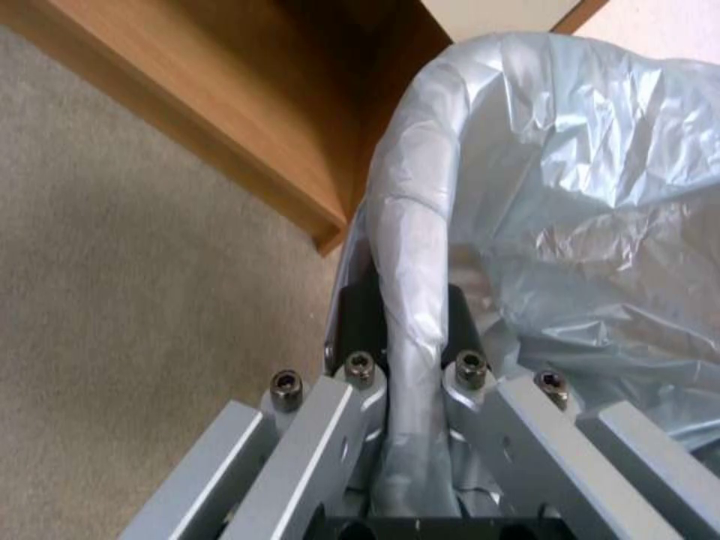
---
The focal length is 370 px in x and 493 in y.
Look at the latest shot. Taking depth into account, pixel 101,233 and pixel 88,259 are 0.023 meters apart.
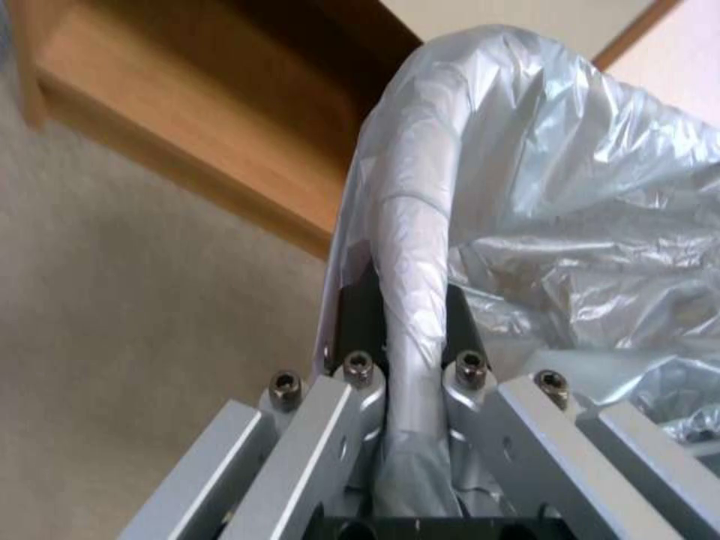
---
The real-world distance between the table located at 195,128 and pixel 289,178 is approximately 0.106 meters.
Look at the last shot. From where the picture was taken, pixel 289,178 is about 0.431 meters away.
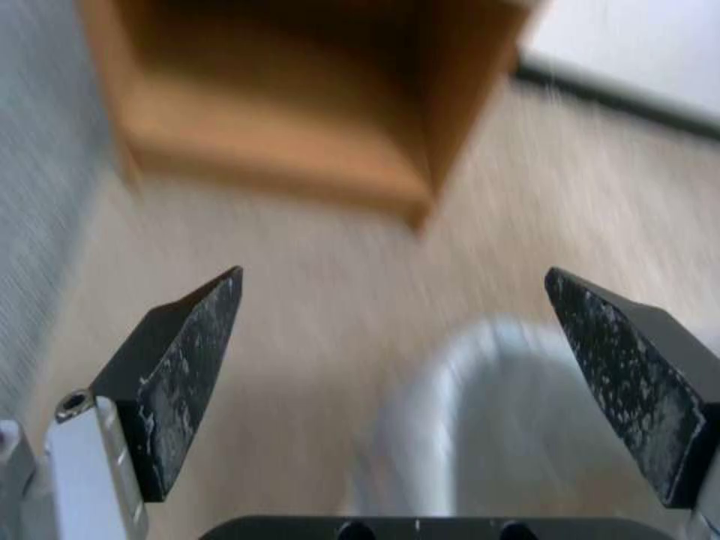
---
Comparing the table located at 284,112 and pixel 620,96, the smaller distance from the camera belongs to the table located at 284,112.
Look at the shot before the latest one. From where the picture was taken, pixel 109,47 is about 0.349 meters away.
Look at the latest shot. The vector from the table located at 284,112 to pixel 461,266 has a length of 0.304 meters.
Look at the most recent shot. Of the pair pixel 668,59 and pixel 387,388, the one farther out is pixel 668,59.
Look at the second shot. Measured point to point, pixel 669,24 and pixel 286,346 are 0.407 meters apart.
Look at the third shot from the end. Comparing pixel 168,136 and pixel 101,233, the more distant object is pixel 168,136.
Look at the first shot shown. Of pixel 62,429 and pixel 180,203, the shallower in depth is pixel 62,429.
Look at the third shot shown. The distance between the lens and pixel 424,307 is 0.506 meters.
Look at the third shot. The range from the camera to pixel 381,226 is 0.537 meters.
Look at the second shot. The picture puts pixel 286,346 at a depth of 0.441 meters.
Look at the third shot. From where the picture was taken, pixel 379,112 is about 0.536 meters away.
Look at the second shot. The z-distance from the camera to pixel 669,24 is 0.254 meters.
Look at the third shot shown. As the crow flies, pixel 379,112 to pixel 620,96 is 0.623 meters.
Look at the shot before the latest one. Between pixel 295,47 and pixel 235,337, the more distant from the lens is pixel 295,47.
